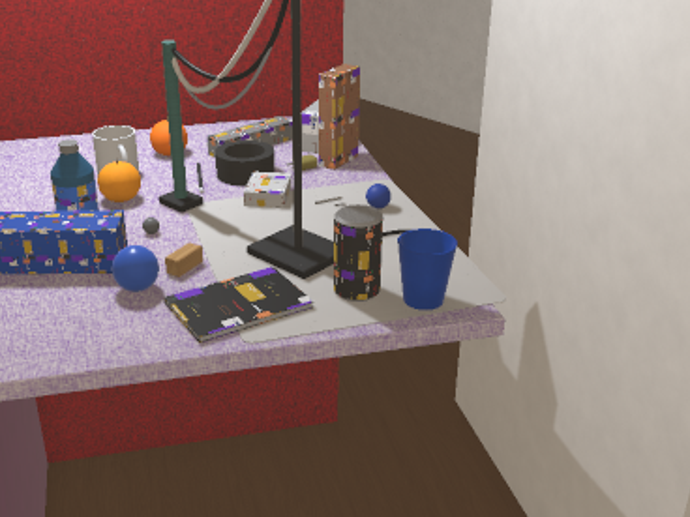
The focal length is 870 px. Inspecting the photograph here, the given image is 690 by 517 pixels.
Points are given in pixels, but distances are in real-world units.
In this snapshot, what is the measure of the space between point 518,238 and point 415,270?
32.74 inches

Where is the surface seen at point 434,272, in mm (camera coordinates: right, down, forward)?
(117, 19, 1167)

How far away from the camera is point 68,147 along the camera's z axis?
1325 millimetres

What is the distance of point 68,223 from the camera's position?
1.266 metres

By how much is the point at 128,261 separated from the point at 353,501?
1111 millimetres

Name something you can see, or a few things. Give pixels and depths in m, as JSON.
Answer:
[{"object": "box", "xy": [53, 242], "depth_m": 1.253}, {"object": "ball", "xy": [135, 268], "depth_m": 1.196}]

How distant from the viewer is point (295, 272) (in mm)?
1278

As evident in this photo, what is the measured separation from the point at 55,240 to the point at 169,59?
347 mm

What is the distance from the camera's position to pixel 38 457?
2011mm

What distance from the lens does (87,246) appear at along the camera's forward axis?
49.59 inches

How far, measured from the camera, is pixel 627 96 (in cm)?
148.8

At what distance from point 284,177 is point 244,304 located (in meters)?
0.412

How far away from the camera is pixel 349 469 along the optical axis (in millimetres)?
2188

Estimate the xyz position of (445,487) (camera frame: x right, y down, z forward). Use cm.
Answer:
(24.2, 55.8, 214.0)

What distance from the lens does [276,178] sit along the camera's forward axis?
153.7 cm
